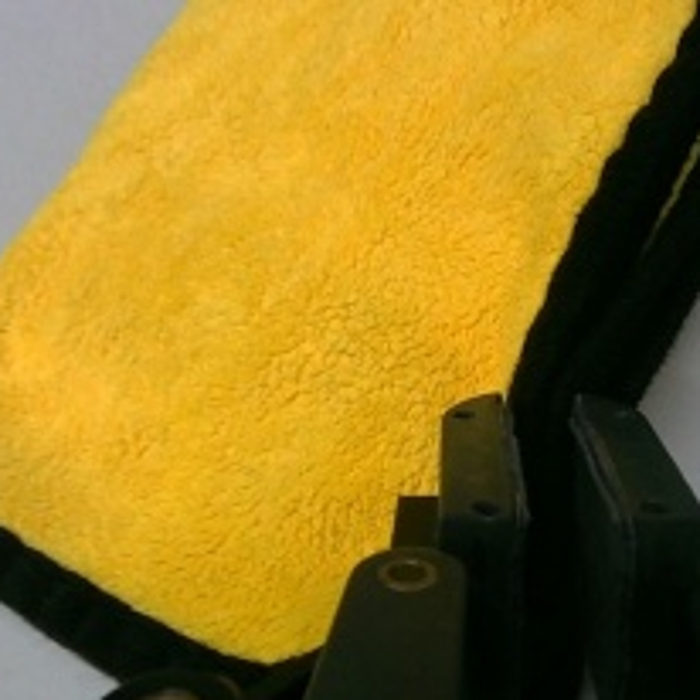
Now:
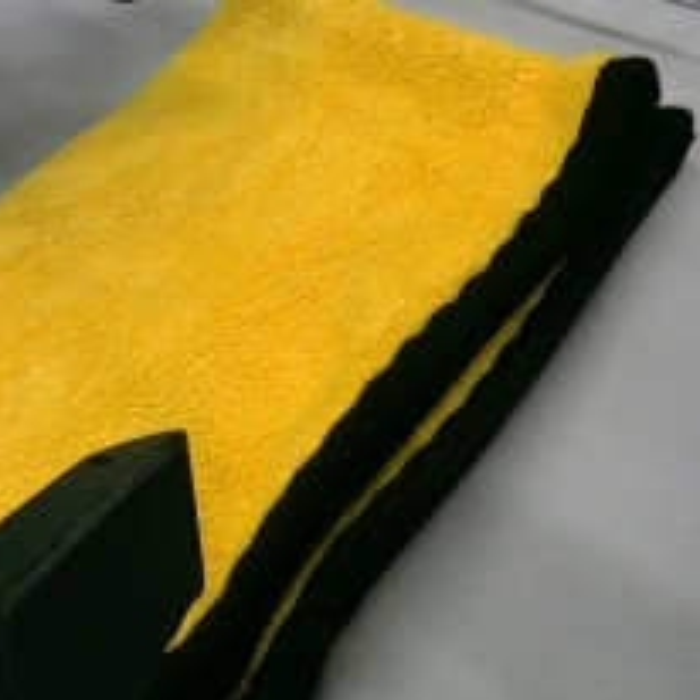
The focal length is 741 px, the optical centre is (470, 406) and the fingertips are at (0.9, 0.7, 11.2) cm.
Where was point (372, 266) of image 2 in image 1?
[539, 95]
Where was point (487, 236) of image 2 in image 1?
[662, 29]
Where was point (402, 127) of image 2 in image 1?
out of view
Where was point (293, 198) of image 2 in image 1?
[420, 54]
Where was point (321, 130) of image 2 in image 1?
out of view
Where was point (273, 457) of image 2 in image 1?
[501, 331]
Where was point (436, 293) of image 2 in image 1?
[625, 102]
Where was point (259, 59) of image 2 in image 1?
out of view
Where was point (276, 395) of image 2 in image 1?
[478, 266]
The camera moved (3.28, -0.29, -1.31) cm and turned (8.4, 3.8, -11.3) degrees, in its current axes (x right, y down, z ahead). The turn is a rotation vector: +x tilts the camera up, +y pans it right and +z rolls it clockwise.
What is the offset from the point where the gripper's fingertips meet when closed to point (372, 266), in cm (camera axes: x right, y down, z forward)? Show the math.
Match in image 1: (539, 95)
Lens distortion: small
Corrected for the turn = (539, 95) rotated by (-8.4, -3.8, 11.3) degrees = (534, 231)
Shift in x = 534 − 372 = 162 px
Pixels from centre = 534 − 470 = 64 px
Depth = (focal length × move right − pixels from centre × move ahead) / shift = (741 × 3.28 − 64 × (-1.31)) / 162 = (2430.48 − (-83.84)) / 162 = 2514.32 / 162 = 15.5 cm
Right of the camera = (x − centre x) × depth / focal length = (372 − 470) × 15.5 / 741 = -2.0 cm
Down from the camera = (y − centre y) × depth / focal length = (266 − 406) × 15.5 / 741 = -2.9 cm
Offset = (right, down, depth) − fingertips = (-2.0, -2.9, 15.5) − (0.9, 0.7, 11.2) = (-2.9, -3.6, 4.3) cm
Between the fingers? no
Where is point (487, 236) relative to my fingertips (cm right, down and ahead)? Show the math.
Match in image 1: (662, 29)
Lens distortion: small
Corrected for the turn = (662, 29) rotated by (-8.4, -3.8, 11.3) degrees = (656, 198)
Shift in x = 656 − 487 = 169 px
Pixels from centre = 656 − 470 = 186 px
Depth = (focal length × move right − pixels from centre × move ahead) / shift = (741 × 3.28 − 186 × (-1.31)) / 169 = (2430.48 − (-243.66)) / 169 = 2674.14 / 169 = 15.8 cm
Right of the camera = (x − centre x) × depth / focal length = (487 − 470) × 15.8 / 741 = 0.4 cm
Down from the camera = (y − centre y) × depth / focal length = (236 − 406) × 15.8 / 741 = -3.6 cm
Offset = (right, down, depth) − fingertips = (0.4, -3.6, 15.8) − (0.9, 0.7, 11.2) = (-0.5, -4.3, 4.6) cm
Between the fingers? no
